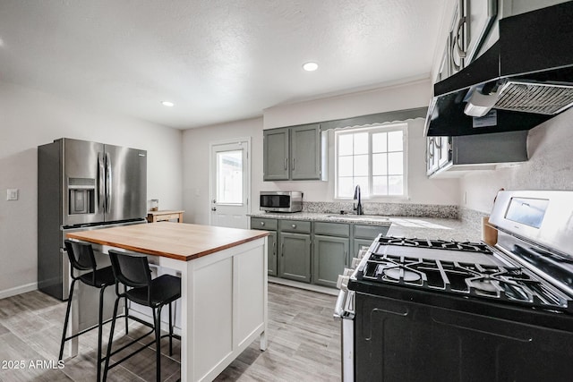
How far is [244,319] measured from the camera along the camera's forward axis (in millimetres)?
1804

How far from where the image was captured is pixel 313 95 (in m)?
3.43

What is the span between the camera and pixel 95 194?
122 inches

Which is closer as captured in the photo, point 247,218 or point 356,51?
point 356,51

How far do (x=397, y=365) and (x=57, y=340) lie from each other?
2.69 metres

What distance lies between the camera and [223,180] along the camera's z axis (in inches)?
191

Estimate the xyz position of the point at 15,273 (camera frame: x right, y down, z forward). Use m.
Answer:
(-3.30, 1.00, 3.03)

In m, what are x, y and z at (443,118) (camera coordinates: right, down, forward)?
(0.79, -0.37, 1.25)

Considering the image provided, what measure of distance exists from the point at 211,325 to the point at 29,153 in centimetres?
351

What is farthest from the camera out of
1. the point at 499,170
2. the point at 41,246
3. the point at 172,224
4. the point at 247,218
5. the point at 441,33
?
the point at 247,218

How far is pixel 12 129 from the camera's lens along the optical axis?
3.03 metres

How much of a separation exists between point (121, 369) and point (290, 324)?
4.43ft

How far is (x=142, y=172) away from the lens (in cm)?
369

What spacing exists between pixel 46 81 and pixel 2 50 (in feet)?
2.28

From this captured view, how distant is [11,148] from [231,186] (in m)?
2.91

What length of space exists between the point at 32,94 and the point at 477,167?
4867mm

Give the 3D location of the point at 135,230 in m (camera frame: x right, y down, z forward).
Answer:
(-1.28, 0.33, 2.11)

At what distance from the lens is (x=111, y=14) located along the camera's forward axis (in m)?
1.86

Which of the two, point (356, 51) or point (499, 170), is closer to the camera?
point (499, 170)

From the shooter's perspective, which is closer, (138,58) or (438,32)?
(438,32)

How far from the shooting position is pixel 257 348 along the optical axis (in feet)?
6.61

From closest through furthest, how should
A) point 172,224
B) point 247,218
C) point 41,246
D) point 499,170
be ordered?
point 499,170 < point 172,224 < point 41,246 < point 247,218

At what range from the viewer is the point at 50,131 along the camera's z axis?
336 cm
